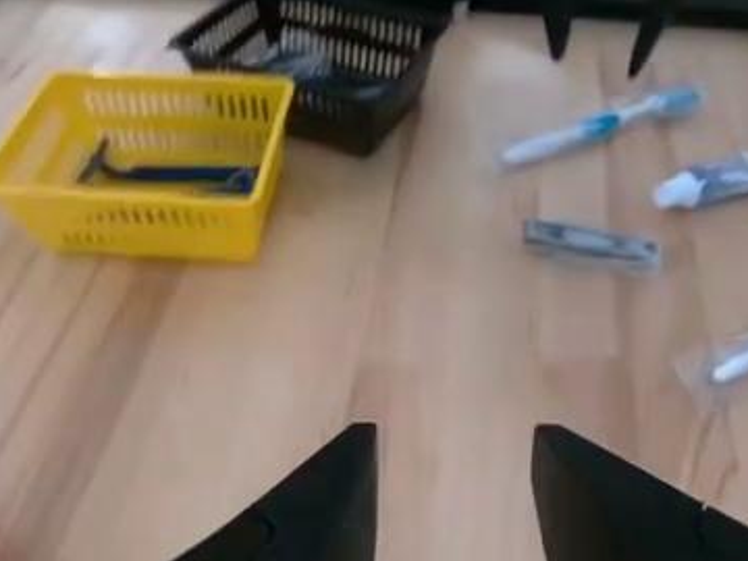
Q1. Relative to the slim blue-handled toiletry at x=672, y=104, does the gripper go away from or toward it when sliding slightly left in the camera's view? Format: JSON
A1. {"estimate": "away from"}

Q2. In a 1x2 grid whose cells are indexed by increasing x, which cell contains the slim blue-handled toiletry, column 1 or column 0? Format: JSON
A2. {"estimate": "column 1"}

